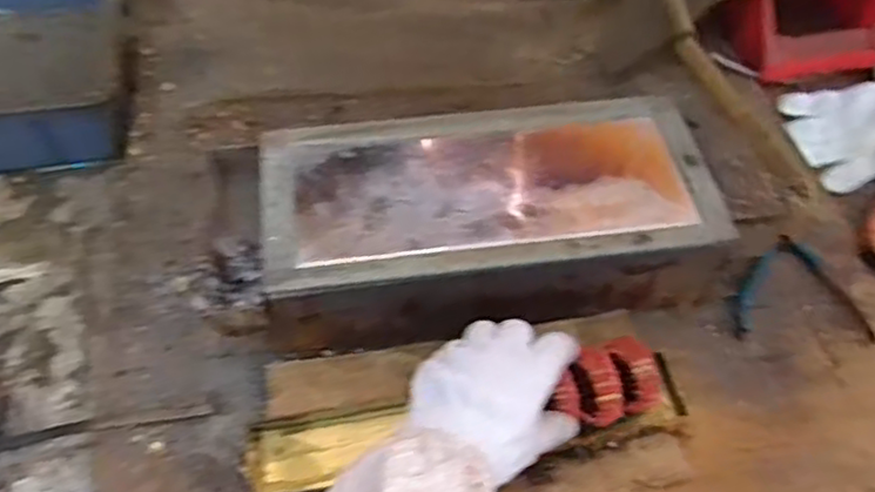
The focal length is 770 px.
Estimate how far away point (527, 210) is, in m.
0.571
